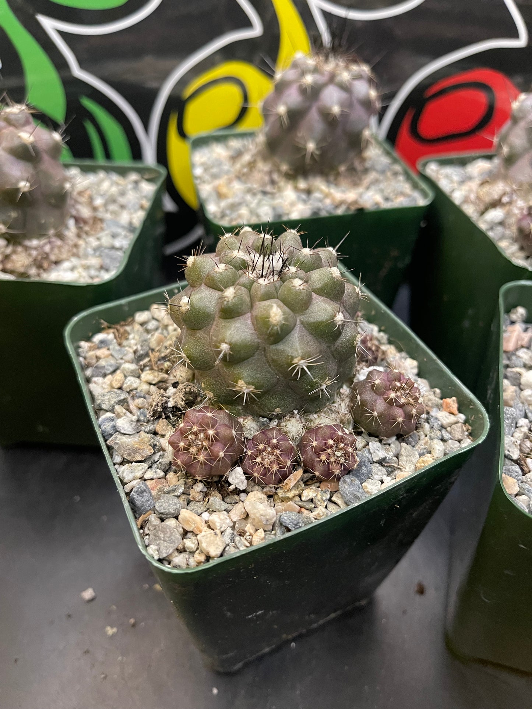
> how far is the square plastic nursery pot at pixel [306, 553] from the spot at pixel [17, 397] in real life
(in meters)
Around 0.119 meters.
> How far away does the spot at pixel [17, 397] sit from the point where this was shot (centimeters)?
Around 24.2 centimeters.
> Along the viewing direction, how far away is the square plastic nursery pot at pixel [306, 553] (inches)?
Around 6.8 inches.
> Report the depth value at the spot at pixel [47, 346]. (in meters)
Around 0.229 meters.
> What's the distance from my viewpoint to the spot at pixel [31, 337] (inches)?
Around 8.9 inches.
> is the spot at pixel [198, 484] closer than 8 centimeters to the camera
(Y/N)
N.
